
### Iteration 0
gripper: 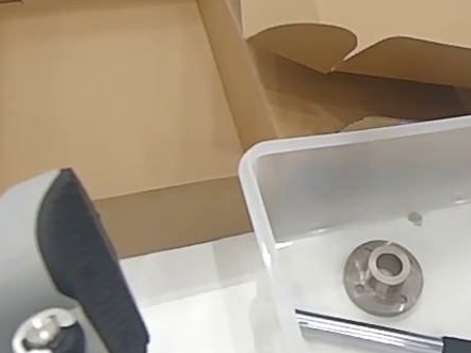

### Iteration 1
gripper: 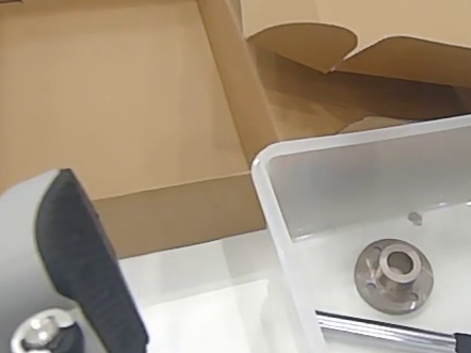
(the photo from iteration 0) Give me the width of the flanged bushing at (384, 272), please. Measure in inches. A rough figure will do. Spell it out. two inches
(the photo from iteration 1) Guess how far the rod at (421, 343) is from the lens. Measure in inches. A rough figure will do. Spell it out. thirteen inches
